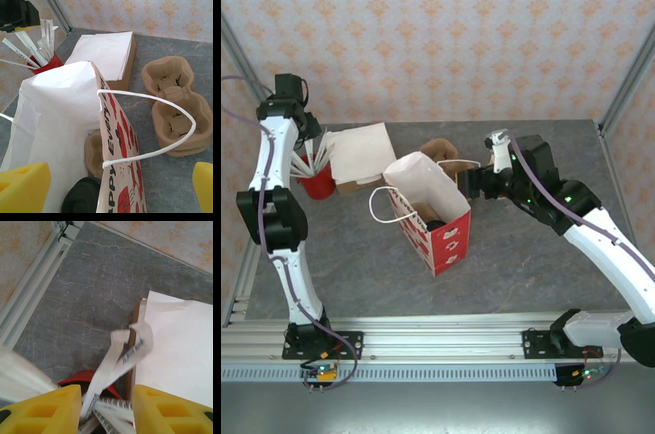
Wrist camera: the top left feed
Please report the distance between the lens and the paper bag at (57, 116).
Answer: 318 mm
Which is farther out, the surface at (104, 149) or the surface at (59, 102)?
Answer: The surface at (59, 102)
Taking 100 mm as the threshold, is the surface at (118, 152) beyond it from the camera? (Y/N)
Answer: Y
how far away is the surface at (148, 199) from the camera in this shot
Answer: 357 mm
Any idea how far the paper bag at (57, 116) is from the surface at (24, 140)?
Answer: 84 mm
